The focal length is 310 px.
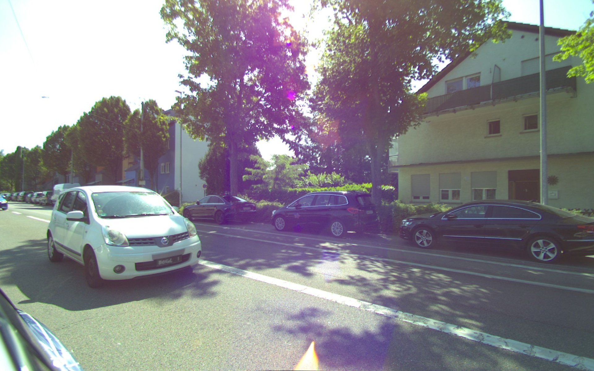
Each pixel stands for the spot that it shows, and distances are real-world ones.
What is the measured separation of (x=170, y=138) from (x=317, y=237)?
1149 inches

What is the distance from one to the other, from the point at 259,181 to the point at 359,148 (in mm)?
14858

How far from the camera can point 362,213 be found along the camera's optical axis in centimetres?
1061

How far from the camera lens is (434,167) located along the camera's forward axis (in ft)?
61.6

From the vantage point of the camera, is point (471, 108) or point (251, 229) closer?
point (251, 229)

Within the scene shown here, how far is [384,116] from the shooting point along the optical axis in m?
12.1

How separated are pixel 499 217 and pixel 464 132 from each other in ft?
37.8

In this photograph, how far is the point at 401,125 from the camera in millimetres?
11956

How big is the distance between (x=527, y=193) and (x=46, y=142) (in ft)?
220

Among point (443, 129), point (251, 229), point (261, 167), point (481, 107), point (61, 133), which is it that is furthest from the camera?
point (61, 133)

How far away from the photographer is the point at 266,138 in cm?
2106

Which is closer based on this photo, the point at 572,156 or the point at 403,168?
the point at 572,156

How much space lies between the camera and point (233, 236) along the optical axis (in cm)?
1078

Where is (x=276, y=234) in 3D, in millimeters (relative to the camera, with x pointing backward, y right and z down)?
(-12113, -643, 1895)

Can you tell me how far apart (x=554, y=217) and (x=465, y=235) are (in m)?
1.88

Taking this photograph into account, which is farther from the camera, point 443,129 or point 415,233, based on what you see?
point 443,129

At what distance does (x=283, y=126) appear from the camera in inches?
779

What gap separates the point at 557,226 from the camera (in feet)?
22.8

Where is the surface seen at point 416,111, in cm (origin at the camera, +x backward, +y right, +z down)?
(-1173, 471, -268)

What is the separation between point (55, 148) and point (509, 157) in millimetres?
62070

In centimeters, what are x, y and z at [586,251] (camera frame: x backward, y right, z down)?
(-669, 638, 142)

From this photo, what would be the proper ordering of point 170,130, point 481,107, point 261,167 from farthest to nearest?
1. point 170,130
2. point 261,167
3. point 481,107

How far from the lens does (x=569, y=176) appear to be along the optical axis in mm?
14209
